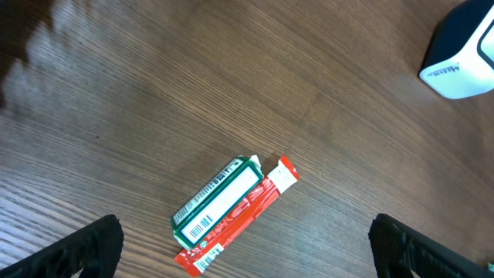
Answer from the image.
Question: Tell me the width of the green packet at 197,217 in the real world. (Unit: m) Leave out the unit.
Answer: 0.034

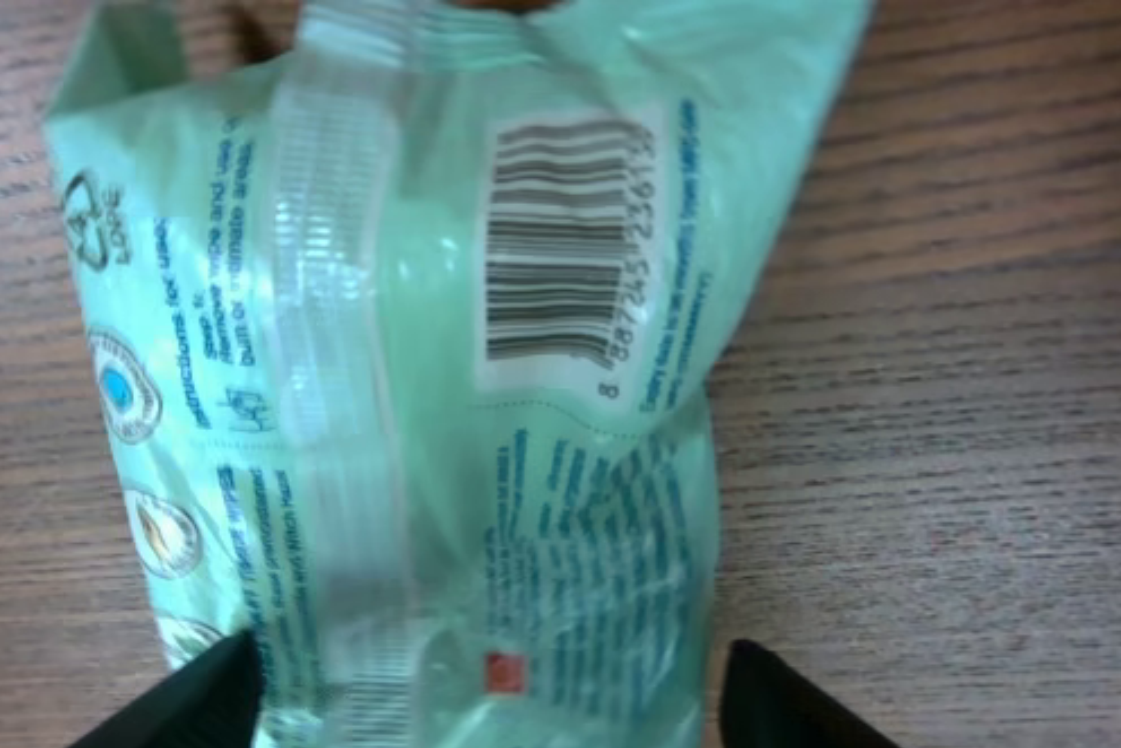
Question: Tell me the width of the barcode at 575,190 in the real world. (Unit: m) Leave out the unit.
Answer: 0.016

